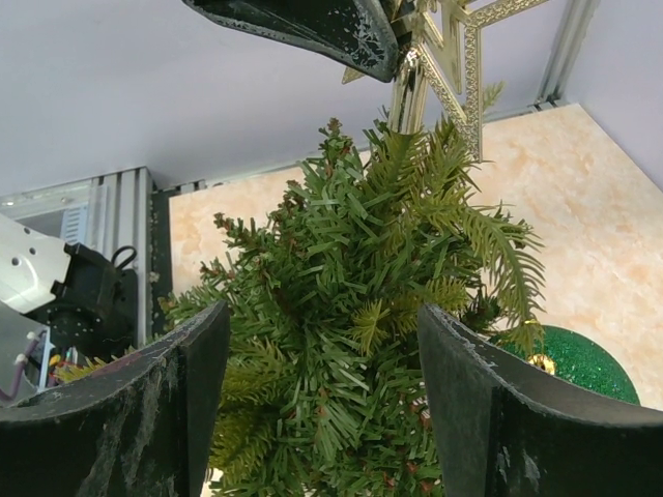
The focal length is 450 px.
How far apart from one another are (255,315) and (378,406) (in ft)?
0.300

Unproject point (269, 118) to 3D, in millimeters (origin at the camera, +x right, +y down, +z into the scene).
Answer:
(-100, -212, 731)

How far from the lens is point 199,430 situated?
0.113 metres

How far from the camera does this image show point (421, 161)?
174 millimetres

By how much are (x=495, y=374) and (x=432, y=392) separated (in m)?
0.041

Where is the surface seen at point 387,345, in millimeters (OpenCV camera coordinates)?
(25, 42, 195)

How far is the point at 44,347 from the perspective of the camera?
56.1 centimetres

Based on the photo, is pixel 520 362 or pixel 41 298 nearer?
pixel 520 362

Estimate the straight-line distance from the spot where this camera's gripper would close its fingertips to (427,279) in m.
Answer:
0.055

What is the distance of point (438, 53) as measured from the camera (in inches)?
4.84

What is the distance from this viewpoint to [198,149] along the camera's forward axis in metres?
0.745

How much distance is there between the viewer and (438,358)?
119mm

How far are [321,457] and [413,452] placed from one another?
4.5 centimetres

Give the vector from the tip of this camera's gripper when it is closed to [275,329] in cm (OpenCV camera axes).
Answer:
(-2.7, 2.2, 9.1)

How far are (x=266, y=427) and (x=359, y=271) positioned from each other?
8.6 centimetres

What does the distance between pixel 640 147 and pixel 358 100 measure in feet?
1.428

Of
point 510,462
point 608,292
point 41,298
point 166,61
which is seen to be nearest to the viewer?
point 510,462

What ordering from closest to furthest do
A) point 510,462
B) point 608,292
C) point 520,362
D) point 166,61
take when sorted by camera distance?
point 510,462 < point 520,362 < point 608,292 < point 166,61

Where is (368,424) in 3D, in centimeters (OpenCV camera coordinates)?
(1.6, 7.4, 18.9)

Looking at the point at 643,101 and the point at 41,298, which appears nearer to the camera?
the point at 41,298

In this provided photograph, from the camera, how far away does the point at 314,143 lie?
79.1cm

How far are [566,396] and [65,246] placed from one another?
0.490m

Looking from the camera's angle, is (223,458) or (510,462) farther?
(223,458)

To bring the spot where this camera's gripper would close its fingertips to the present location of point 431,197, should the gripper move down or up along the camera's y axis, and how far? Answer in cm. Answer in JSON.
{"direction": "up", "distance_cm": 4.0}

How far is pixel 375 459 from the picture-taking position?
178mm

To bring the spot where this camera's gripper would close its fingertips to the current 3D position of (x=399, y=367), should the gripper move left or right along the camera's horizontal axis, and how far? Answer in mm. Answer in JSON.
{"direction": "right", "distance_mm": 32}

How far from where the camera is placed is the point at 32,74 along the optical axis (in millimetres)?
590
